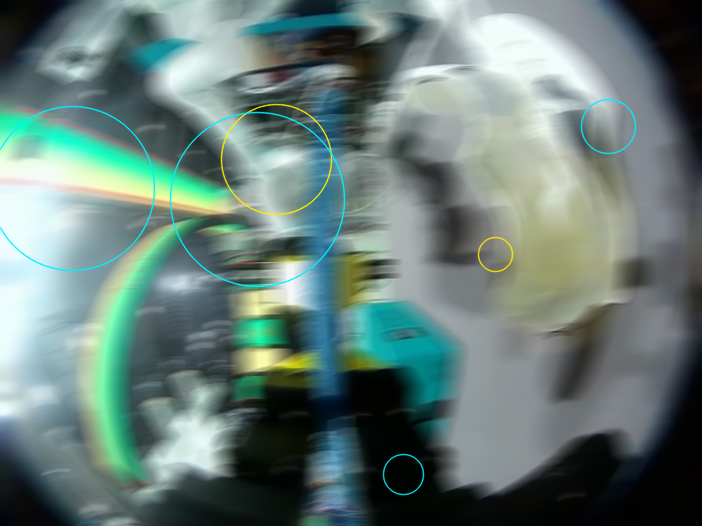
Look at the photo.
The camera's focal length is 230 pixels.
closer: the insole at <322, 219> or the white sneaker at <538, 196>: the insole
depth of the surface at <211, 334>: 5414 millimeters
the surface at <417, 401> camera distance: 384 millimeters
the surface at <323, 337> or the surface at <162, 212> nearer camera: the surface at <323, 337>
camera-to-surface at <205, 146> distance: 4800 millimeters
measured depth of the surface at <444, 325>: 427 millimeters
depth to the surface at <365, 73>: 2629 millimeters
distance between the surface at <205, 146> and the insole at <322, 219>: 6714 millimeters
